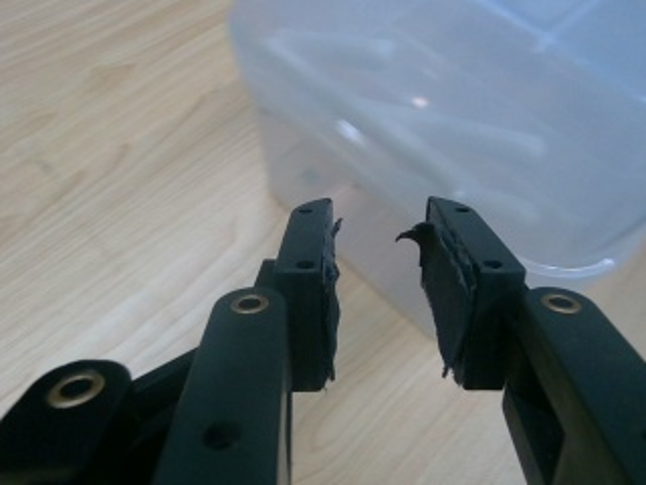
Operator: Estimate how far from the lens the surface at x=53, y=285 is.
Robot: 26.1 centimeters.
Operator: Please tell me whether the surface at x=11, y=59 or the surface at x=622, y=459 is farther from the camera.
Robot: The surface at x=11, y=59.
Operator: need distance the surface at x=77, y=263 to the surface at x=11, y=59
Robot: 19.4 centimeters.
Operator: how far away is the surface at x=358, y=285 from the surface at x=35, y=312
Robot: 18.3 centimeters.
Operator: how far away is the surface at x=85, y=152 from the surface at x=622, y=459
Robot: 33.4 centimeters.
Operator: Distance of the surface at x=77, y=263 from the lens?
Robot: 26.7 centimeters.
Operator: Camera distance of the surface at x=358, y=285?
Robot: 25.6 centimeters.
